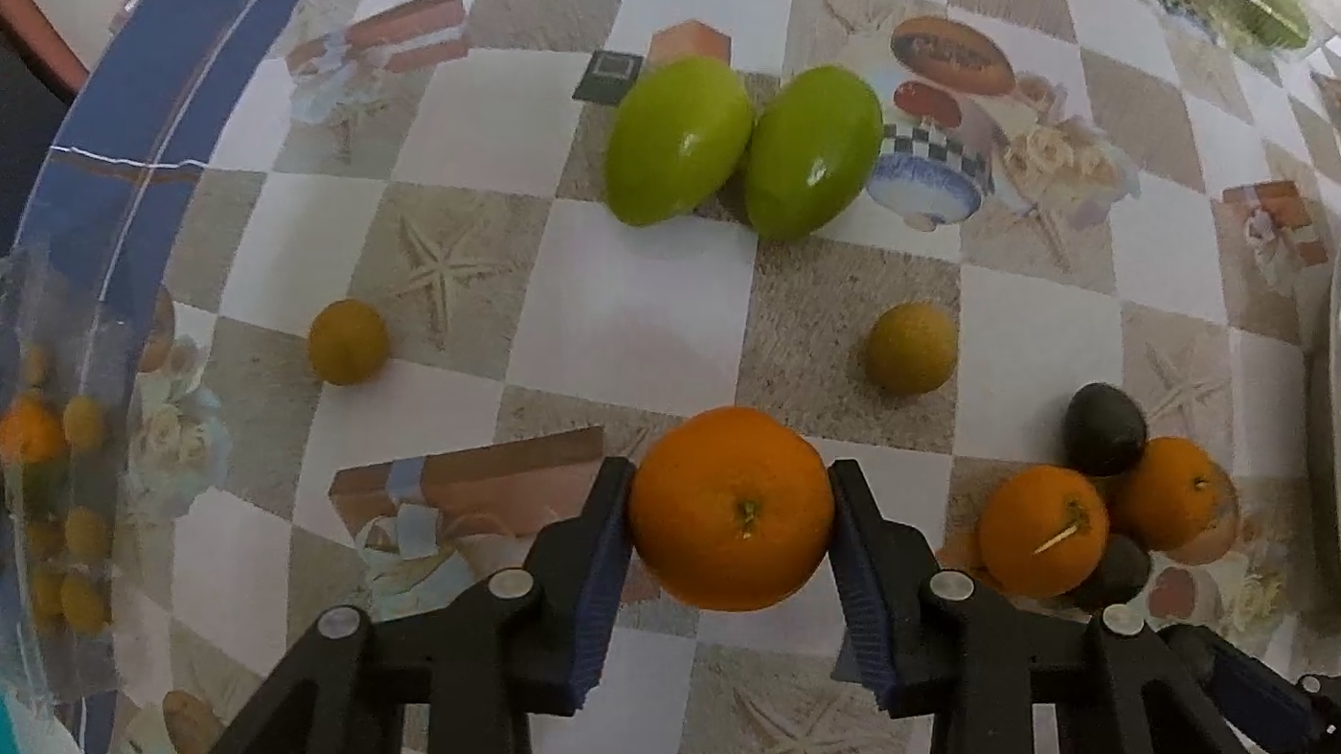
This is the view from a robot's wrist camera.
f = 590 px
Query: What's the distance between the dark avocado @ column 1103, row 428 and the yellow round fruit @ column 348, row 337 in cm? Digits only.
Result: 22.1
Query: Which is nearer to the camera, would you say: the small yellow fruit @ column 912, row 346 or the orange @ column 731, row 506?
Result: orange
Query: Determine the physical width of the orange @ column 731, row 506. Answer in cm. Digits only.
Result: 3.8
Query: How far off is the yellow round fruit @ column 348, row 337 from whoever took this picture in cm? Digits only.
Result: 14.5
